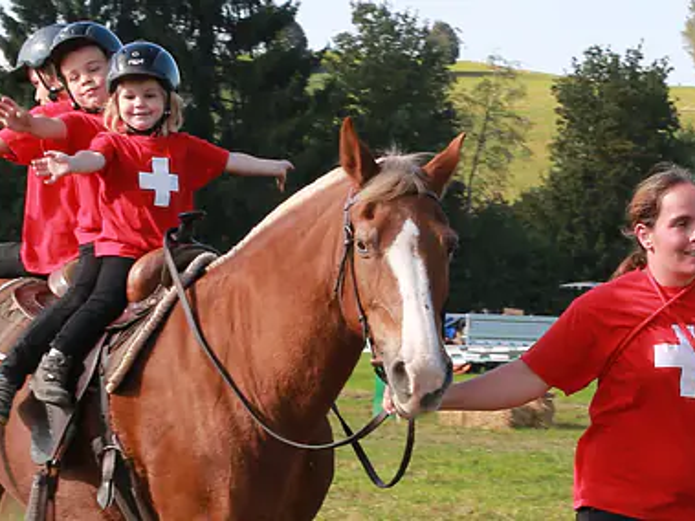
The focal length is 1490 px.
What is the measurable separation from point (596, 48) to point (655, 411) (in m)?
75.7

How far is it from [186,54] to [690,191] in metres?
50.6

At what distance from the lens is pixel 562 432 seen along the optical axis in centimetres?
1721

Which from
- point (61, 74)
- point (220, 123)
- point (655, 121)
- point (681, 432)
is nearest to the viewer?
point (681, 432)

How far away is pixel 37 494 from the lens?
5465 mm

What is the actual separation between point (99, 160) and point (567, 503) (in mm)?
6597

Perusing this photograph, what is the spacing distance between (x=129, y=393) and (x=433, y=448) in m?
10.0

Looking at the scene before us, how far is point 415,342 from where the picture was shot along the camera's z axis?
3.93 m

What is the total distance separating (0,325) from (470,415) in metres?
11.9

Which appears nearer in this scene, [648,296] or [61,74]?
[648,296]

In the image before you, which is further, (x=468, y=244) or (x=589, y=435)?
(x=468, y=244)

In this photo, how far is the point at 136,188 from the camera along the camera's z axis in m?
5.64

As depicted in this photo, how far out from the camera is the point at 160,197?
570cm

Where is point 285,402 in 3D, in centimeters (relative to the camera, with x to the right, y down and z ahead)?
(-20, 46, 478)

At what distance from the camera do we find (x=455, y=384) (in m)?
4.50

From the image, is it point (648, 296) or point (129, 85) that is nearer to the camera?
point (648, 296)

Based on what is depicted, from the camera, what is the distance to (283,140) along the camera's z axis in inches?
2119

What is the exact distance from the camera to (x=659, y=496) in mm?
4442

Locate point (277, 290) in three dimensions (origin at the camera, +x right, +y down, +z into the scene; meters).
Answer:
(-0.22, 0.10, 4.81)

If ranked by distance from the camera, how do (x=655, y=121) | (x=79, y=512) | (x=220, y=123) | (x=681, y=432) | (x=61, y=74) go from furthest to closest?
1. (x=655, y=121)
2. (x=220, y=123)
3. (x=61, y=74)
4. (x=79, y=512)
5. (x=681, y=432)

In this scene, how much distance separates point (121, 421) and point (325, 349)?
94 centimetres

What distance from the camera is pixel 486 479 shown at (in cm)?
1236

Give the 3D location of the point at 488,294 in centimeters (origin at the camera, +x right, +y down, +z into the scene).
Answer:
(619, 149, 6516)
